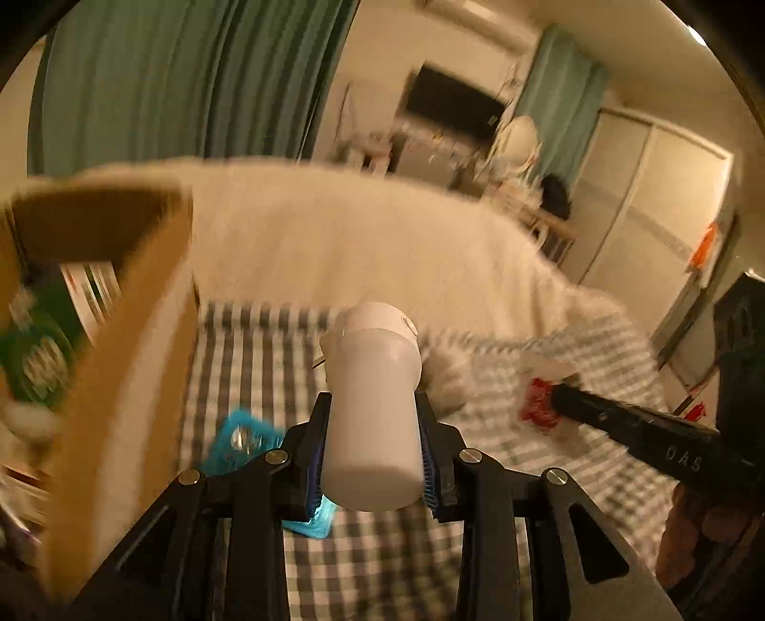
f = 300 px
Q: Planning a pinch grasp on the white bottle: how wide is it?
Options: 5.2 cm | 2.9 cm | 0.9 cm | 1.6 cm
A: 2.9 cm
Q: Which of the white bottle and the checkered cloth is the camera farther from?
Options: the checkered cloth | the white bottle
A: the checkered cloth
